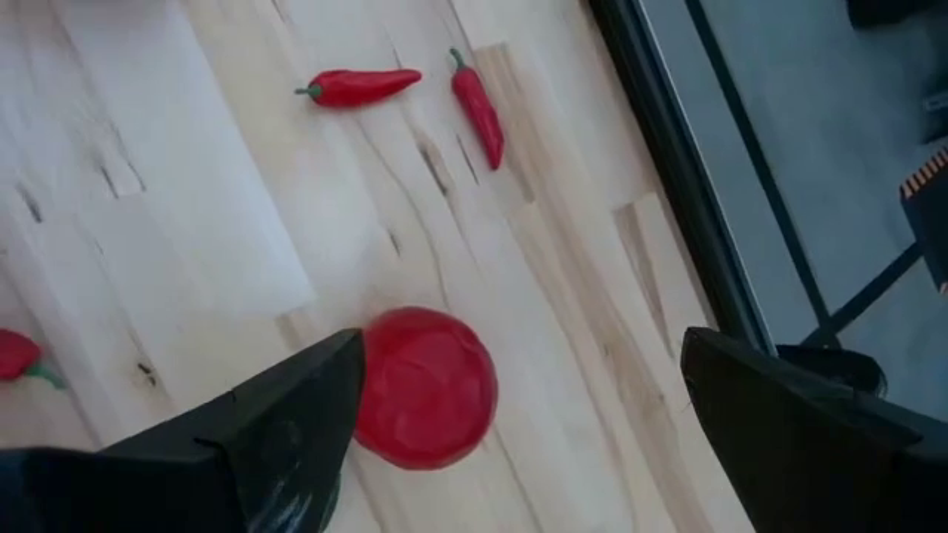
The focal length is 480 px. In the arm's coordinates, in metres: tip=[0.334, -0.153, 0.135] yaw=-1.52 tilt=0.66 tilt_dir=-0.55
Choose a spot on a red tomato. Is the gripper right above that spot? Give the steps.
Red tomato: pixel (430, 394)
Spot straight below the gripper: (417, 351)
Error right in the image ≈ 0.004 m
Error up in the image ≈ -0.016 m
Image right, in the arm's axes = (cos(yaw), sin(yaw)) = (cos(-1.52), sin(-1.52)) = (0.051, -0.999)
Image up, in the arm's axes = (-sin(yaw), cos(yaw)) = (0.999, 0.051)
Move = error right × image right + error up × image up = 0.004 × (0.051, -0.999) + (-0.016) × (0.999, 0.051) = (-0.016, -0.005) m
Goal = tip + move = (0.334, -0.153) + (-0.016, -0.005) = (0.318, -0.158) m
Length of the move = √((-0.016)² + (-0.005)²) = 0.017 m
Lined up (within 0.02 m)? 0.017 < 0.02, so yes
